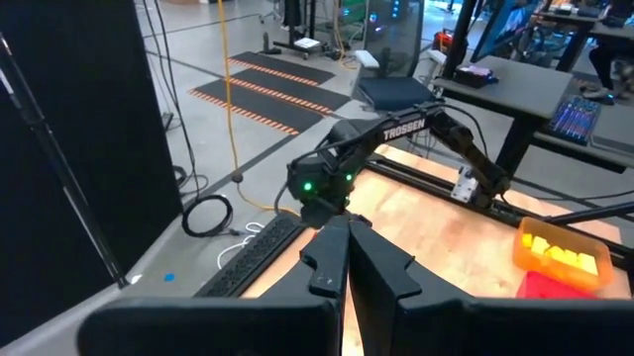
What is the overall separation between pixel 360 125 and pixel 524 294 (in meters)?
0.484

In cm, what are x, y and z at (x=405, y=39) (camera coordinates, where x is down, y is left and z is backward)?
(-113.7, -68.5, -254.1)

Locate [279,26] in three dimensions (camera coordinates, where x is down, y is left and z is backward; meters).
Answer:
(-2.858, 0.729, -5.860)

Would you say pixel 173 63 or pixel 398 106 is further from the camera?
pixel 173 63

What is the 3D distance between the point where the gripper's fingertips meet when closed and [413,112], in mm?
563

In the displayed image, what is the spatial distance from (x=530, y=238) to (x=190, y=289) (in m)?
1.497

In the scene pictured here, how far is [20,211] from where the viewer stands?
1.133 metres

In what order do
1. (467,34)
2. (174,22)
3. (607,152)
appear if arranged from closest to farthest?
(607,152) < (467,34) < (174,22)

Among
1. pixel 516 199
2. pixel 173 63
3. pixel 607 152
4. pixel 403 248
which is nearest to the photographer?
pixel 403 248

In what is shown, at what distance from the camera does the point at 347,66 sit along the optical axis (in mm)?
4661

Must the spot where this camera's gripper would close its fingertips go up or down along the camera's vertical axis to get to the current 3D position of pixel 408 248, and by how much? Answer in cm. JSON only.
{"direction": "down", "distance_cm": 15.0}

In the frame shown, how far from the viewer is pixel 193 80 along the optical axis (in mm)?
3850

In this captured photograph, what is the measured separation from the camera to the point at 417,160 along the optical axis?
1122 mm

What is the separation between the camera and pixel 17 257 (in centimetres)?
119.8

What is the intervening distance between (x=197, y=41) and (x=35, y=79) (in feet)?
15.340

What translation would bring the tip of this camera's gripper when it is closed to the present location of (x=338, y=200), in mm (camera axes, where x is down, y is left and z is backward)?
(18, -27, -531)

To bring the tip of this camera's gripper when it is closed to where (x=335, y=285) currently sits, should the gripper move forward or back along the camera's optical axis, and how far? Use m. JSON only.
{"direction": "back", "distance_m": 0.046}

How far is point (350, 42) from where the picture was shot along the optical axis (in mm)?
5287

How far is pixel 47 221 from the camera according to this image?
3.992ft

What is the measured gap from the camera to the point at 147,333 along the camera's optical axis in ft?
0.120

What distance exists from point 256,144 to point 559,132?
2162mm

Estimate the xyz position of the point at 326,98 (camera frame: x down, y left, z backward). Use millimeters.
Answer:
(-955, -78, -3677)

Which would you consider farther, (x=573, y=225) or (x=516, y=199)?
(x=516, y=199)

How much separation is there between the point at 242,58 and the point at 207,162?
8.813 feet

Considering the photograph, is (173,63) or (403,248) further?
(173,63)

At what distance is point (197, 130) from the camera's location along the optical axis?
2.936 meters

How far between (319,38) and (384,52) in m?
3.157
